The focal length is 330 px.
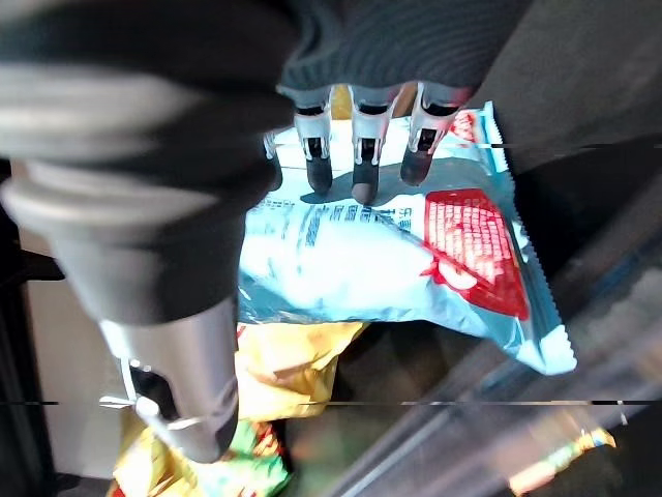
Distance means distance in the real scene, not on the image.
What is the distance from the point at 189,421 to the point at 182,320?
0.097ft

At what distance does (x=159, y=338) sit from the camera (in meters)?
0.066

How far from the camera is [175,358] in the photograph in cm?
6.9

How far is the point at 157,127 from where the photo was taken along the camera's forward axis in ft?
0.145

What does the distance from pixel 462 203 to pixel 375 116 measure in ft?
0.189

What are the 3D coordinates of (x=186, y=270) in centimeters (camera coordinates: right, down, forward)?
(-2.4, 0.1, 6.0)

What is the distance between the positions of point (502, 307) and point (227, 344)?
0.105 metres

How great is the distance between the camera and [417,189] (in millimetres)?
161

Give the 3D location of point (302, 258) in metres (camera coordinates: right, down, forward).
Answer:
(-0.006, -0.003, 0.144)

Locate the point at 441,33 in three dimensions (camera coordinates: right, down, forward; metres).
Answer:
(0.026, -0.048, 0.069)

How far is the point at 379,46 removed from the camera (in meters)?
0.070

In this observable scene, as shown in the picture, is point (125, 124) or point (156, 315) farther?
point (156, 315)

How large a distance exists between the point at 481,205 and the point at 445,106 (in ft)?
0.182

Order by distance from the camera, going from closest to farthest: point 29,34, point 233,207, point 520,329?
1. point 29,34
2. point 233,207
3. point 520,329

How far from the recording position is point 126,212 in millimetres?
50

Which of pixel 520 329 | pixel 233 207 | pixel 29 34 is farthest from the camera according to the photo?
pixel 520 329

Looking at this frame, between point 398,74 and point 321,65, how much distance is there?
0.021 metres

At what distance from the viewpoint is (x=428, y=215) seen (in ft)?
0.482

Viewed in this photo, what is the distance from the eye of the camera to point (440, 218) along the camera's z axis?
14.5 cm

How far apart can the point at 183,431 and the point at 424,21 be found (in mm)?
104

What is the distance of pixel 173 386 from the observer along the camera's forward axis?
73mm

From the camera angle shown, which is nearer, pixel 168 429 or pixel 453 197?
pixel 168 429
